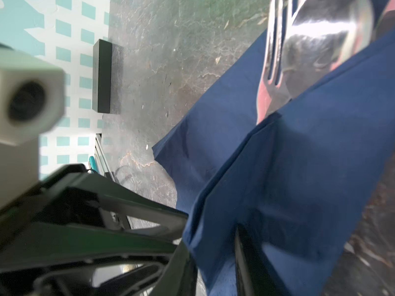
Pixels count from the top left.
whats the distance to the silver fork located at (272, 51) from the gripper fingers 4.2 inches
